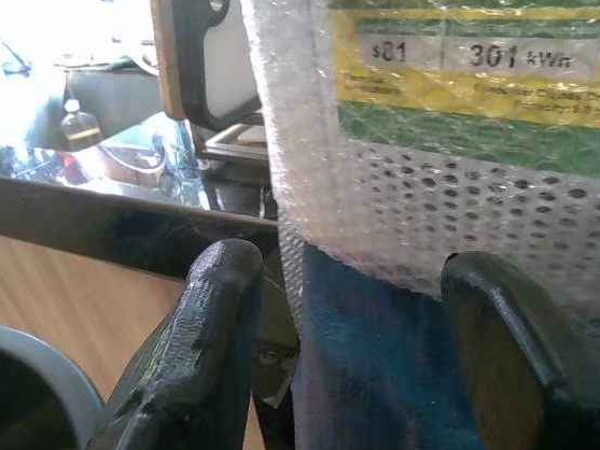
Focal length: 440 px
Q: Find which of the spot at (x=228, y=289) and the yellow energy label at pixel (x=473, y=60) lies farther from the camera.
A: yellow energy label at pixel (x=473, y=60)
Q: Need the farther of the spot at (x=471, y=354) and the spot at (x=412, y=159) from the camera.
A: spot at (x=412, y=159)
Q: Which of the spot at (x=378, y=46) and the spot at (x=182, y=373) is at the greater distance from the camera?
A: spot at (x=378, y=46)
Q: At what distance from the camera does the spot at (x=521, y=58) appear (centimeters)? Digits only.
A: 10.0
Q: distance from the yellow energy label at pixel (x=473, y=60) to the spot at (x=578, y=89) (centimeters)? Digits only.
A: 2.5
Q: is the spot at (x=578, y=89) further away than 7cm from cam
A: yes
